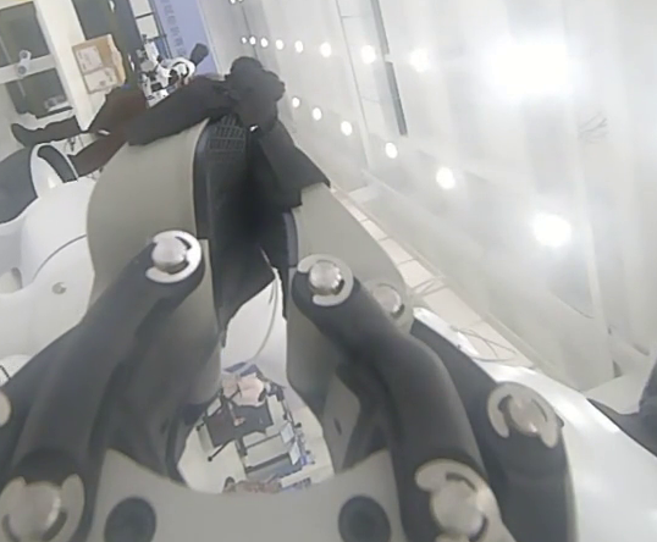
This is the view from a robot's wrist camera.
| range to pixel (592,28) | 433.9 cm |
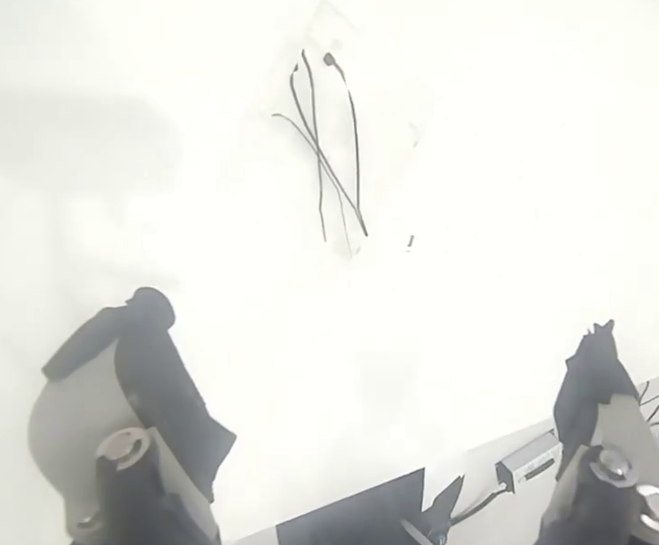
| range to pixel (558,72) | 26.9 cm |
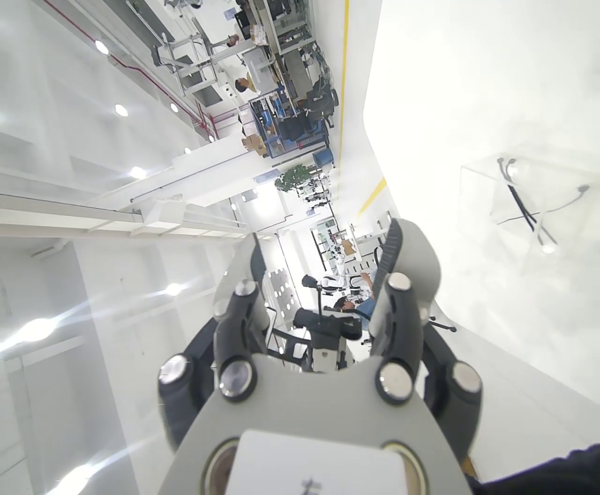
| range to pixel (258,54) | 338.9 cm |
